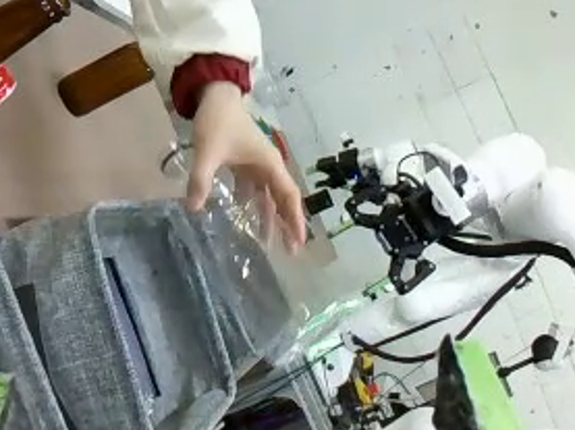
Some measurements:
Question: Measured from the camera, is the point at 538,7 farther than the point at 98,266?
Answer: Yes.

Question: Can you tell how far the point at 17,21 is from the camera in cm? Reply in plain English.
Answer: 43.2 cm, roughly.

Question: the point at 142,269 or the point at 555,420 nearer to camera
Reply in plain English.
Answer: The point at 142,269 is the nearer one.

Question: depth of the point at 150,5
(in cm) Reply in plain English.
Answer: Roughly 74.9 cm.

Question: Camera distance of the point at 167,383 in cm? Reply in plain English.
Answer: Depth: 78.8 cm.

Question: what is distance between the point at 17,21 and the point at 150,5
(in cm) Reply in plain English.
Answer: ~33.3 cm

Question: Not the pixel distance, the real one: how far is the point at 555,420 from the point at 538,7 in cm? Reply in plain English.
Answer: ~209.3 cm

